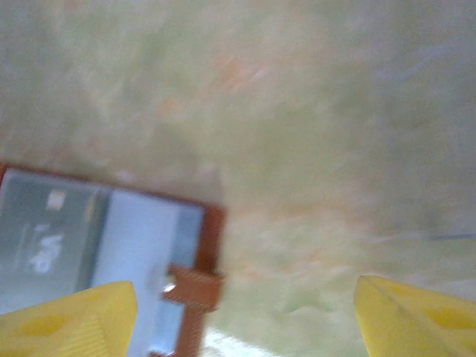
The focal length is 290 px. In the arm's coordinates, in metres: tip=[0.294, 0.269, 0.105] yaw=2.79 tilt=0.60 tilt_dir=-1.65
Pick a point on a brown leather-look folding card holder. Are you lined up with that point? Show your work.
Brown leather-look folding card holder: pixel (76, 233)
Spot straight below the gripper: (271, 256)
Error right in the picture ≈ -0.123 m
Error up in the picture ≈ 0.017 m
Picture right, in the arm's axes = (cos(yaw), sin(yaw)) = (cos(2.79), sin(2.79)) = (-0.939, 0.344)
Picture up, in the arm's axes = (-sin(yaw), cos(yaw)) = (-0.344, -0.939)
Move = error right × picture right + error up × picture up = -0.123 × (-0.939, 0.344) + 0.017 × (-0.344, -0.939) = (0.110, -0.058) m
Goal = tip + move = (0.294, 0.269) + (0.110, -0.058) = (0.404, 0.211) m
Distance to move = √(0.110² + (-0.058)²) = 0.124 m
Lined up (within 0.02 m)? 0.124 ≥ 0.02, so no
